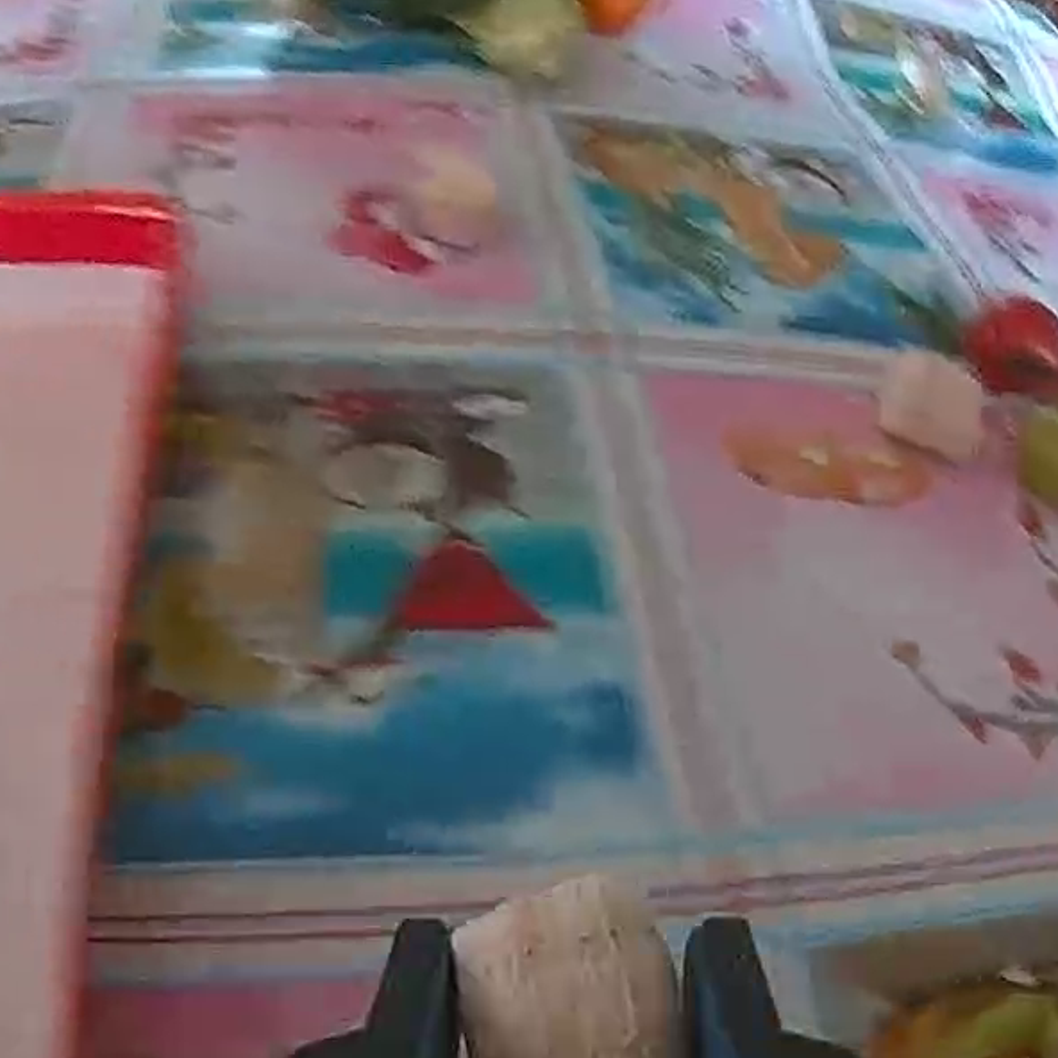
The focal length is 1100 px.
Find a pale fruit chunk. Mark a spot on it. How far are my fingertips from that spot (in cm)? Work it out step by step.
Where the fingertips would meet: pixel (564, 954), depth ≈ 13.1 cm
Pale fruit chunk: pixel (576, 1032), depth ≈ 10.1 cm
Forward = object depth - fingertip depth = 10.1 - 13.1 = -3.0 cm
Right of the fingertips ≈ 0.1 cm
Down from the fingertips ≈ 0.0 cm
Total distance = sqrt(forward^2 + right^2 + down^2) = sqrt((-3.0)^2 + 0.1^2 + 0.0^2) = 3.0 cm
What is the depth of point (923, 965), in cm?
18.7
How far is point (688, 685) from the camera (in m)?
0.213
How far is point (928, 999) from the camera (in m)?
0.183
